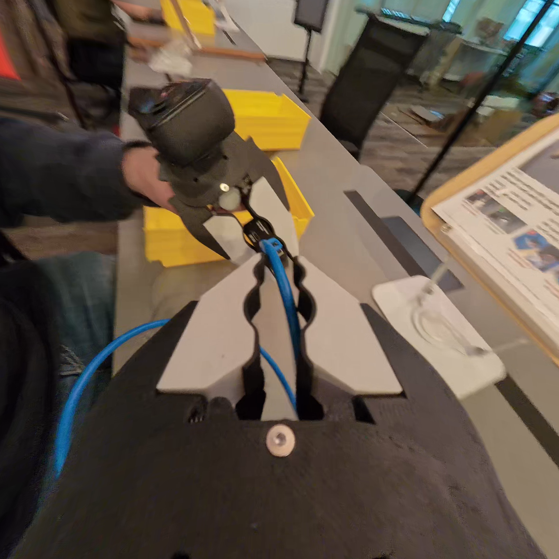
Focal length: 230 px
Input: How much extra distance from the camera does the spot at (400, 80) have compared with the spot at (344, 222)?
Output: Approximately 382 mm.
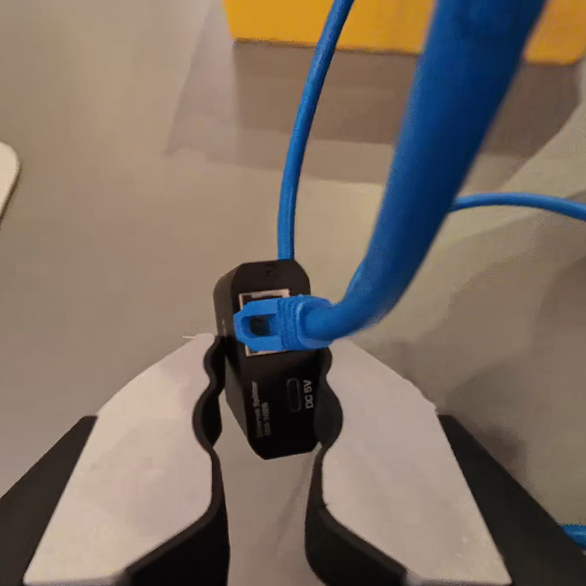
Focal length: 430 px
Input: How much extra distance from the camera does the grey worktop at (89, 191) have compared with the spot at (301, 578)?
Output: Approximately 127 mm.
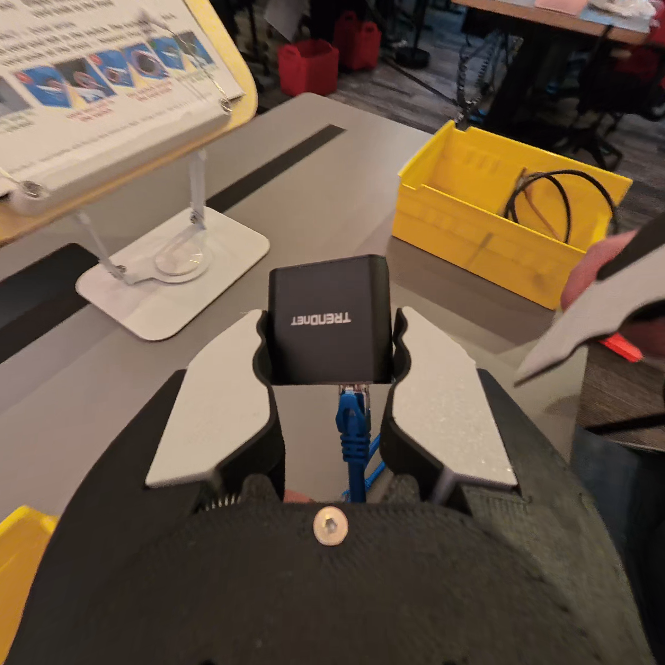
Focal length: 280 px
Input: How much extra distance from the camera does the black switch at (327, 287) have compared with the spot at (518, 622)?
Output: Approximately 74 mm.
